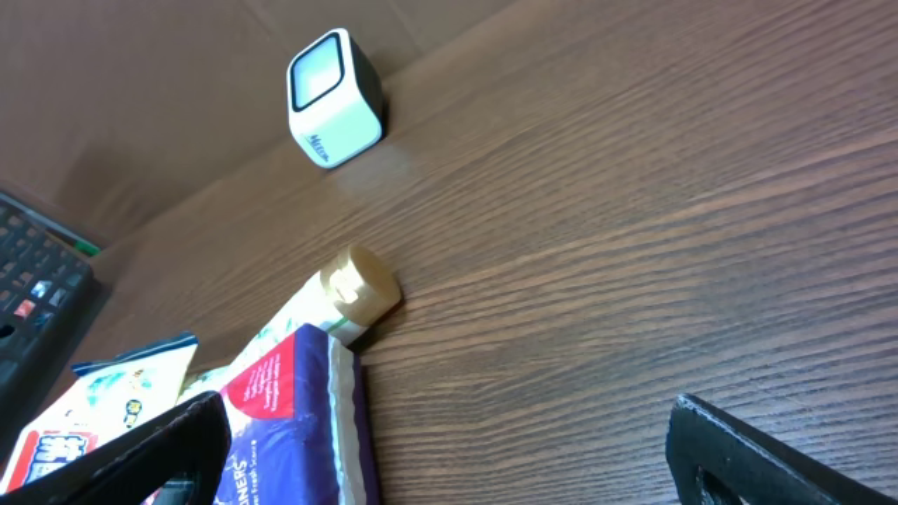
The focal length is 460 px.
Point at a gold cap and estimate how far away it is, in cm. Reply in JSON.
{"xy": [359, 285], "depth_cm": 26.9}
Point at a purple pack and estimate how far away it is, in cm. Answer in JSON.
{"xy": [300, 460], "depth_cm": 18.9}
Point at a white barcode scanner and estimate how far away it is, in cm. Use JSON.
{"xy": [334, 93], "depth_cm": 45.1}
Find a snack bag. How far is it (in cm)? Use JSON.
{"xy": [122, 392], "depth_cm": 31.6}
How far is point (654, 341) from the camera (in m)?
0.194
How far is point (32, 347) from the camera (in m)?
0.570
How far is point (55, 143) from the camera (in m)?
0.725
